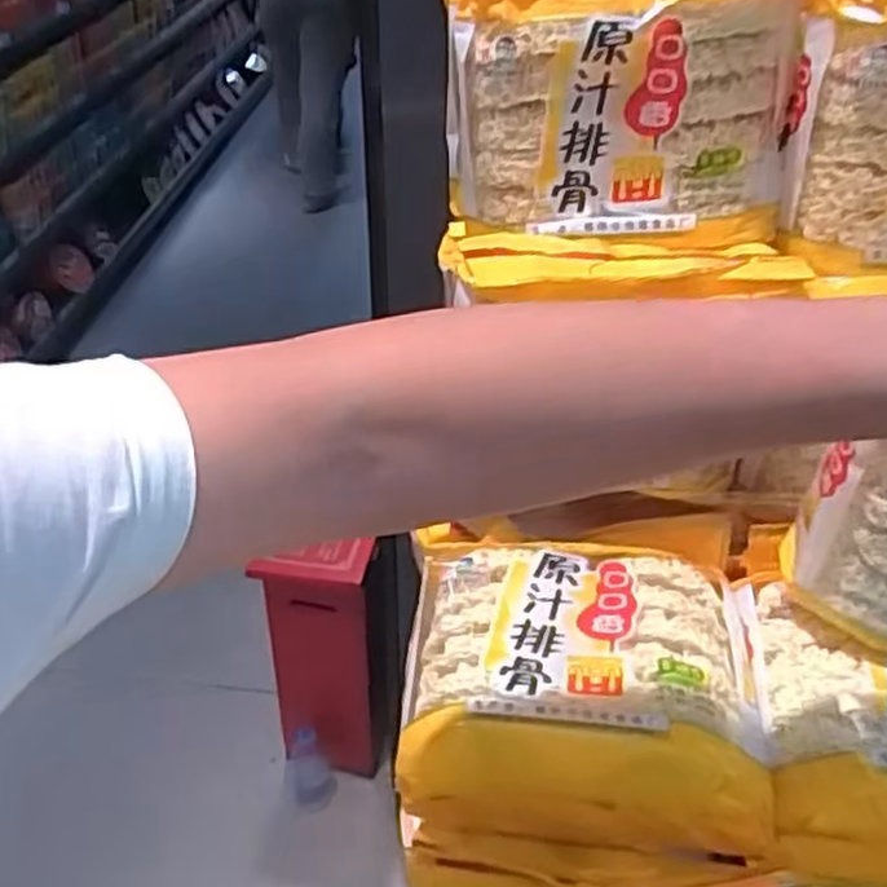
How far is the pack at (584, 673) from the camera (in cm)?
56.7
